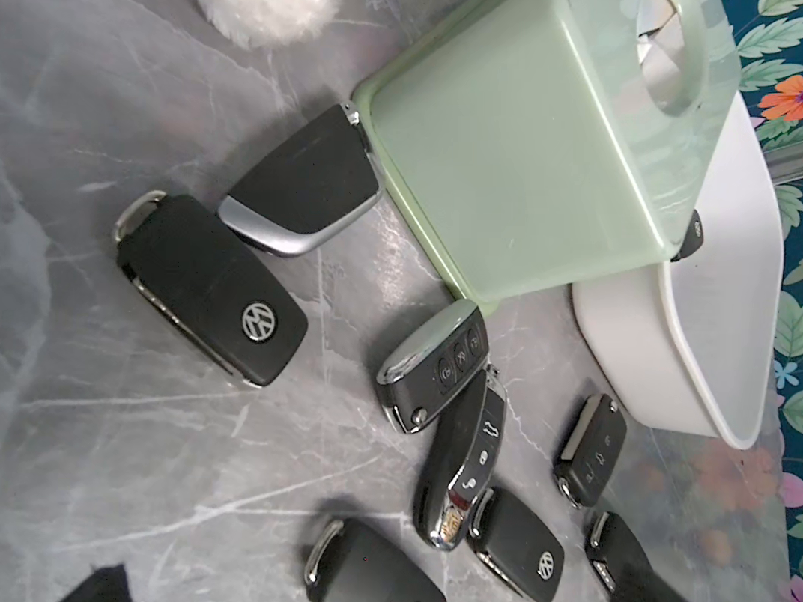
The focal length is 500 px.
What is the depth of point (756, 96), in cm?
56.7
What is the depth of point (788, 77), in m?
0.535
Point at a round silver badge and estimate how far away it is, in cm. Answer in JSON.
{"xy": [258, 317], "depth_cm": 16.9}
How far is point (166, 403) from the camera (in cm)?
16.3
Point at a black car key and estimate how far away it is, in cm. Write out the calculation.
Pixel: (188, 264)
Opposite edges: (173, 322), (245, 246)
Size in pixels = √((245 − 173)² + (322 − 246)²) = 105 px
Physical size ≈ 3.3 cm
Depth = focal length × physical size ÷ size in pixels = 500 × 3.3 ÷ 105 = 15.7 cm
